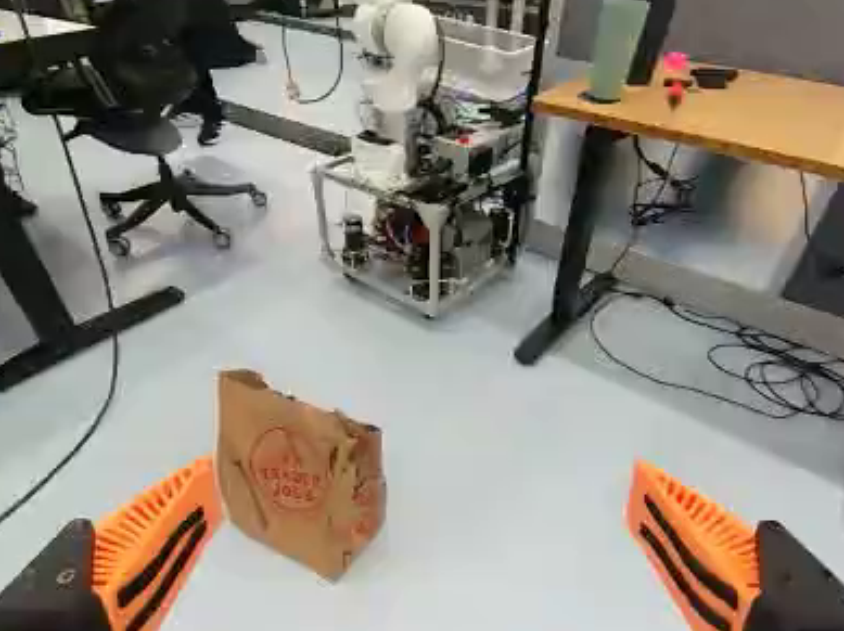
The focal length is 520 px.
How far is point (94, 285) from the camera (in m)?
1.83
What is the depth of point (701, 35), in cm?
136.9
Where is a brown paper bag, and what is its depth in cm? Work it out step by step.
Location: (300, 473)
Opposite edges: (218, 443), (382, 517)
Size in pixels = √((382 - 218)² + (517 - 443)²) = 180 px
Real size ≈ 36.4 cm
Distance from the camera = focal length × real size / size in pixels = 520 × 36.4 / 180 = 105.2 cm
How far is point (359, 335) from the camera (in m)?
1.62
